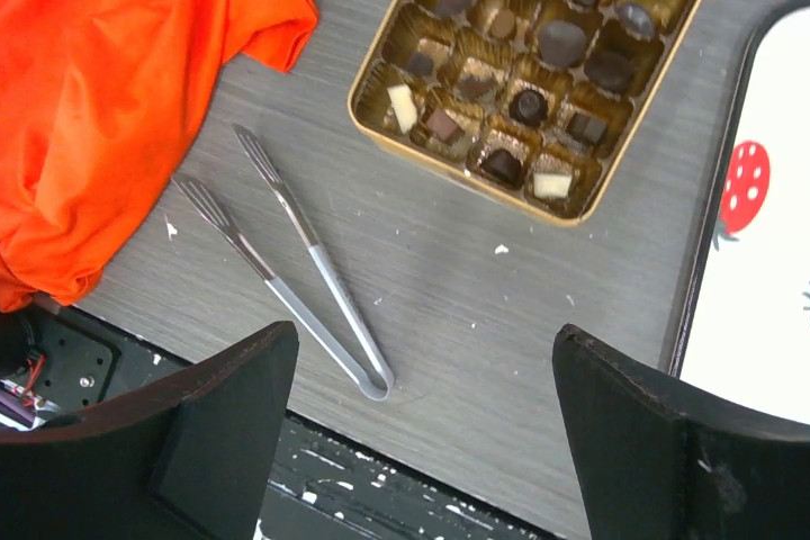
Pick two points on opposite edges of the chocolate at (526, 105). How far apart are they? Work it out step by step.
Physical size ≈ 2.7 cm
Endpoints: (513, 98), (545, 116)
Apparent size = sqrt((545 - 513)^2 + (116 - 98)^2) = 37 px
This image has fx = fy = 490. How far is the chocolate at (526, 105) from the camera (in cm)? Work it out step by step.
Depth = focal length * physical size / apparent size = 490 * 2.7 / 37 = 35.8 cm
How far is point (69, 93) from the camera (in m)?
0.350
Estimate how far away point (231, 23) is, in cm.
38.3
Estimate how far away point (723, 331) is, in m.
0.356
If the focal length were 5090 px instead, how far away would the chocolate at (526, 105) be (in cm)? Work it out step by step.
Depth = focal length * physical size / apparent size = 5090 * 2.7 / 37 = 371.4 cm
